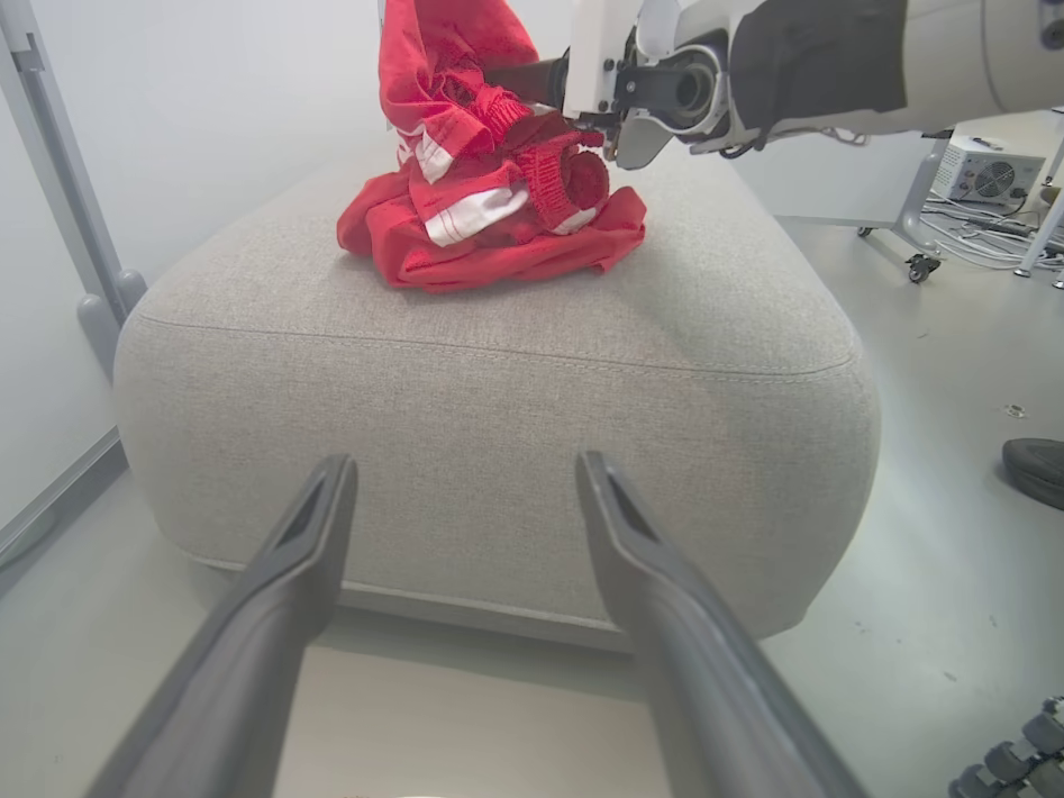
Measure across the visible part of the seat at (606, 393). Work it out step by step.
True size ≈ 52.3 cm
Endpoints: (114, 374), (879, 404)
Apparent size = √((879 − 114)² + (404 − 374)²) = 766 px
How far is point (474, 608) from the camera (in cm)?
44.1
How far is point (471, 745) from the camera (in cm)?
47.0
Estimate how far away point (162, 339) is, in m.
0.38
